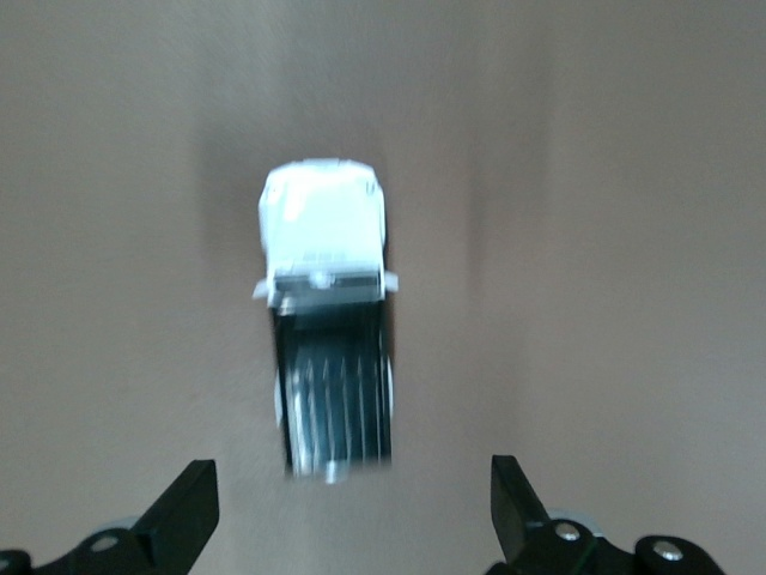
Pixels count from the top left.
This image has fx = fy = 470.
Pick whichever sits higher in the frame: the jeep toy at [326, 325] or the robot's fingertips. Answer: In the frame, the jeep toy at [326, 325] appears higher than the robot's fingertips.
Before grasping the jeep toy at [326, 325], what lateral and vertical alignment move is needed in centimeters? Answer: The offset is 1.3 cm left and 4.8 cm up.
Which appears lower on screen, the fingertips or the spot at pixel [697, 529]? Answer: In the image, the spot at pixel [697, 529] appears lower than the fingertips.
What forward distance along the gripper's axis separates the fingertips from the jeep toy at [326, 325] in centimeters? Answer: Estimated 2.1 cm.
